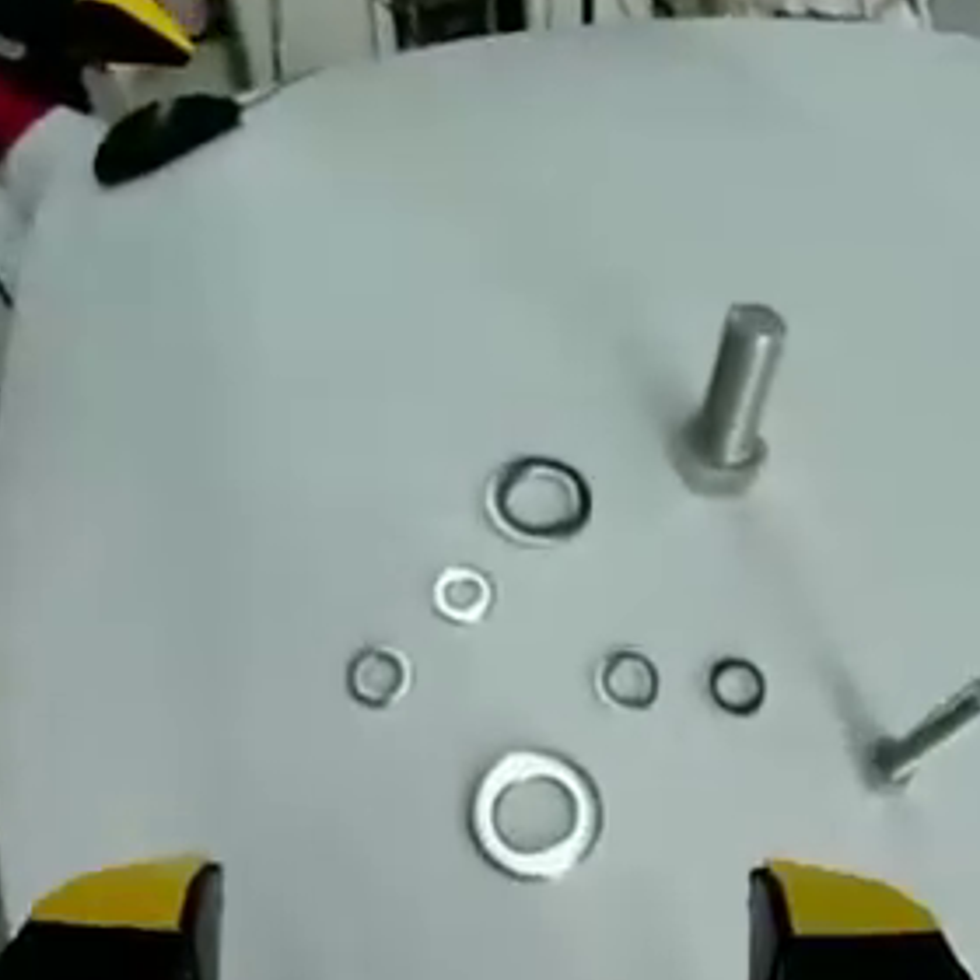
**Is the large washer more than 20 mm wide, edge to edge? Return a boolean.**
True

